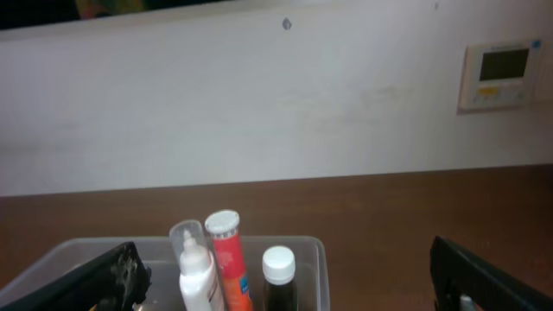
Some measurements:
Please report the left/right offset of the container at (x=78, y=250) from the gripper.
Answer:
left 241 millimeters
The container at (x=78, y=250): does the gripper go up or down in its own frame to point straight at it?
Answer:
down
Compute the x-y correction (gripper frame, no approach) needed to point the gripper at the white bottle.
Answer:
left 70 millimeters; down 143 millimeters
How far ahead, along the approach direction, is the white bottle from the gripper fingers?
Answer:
113 millimeters
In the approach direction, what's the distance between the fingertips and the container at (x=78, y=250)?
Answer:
187 millimeters
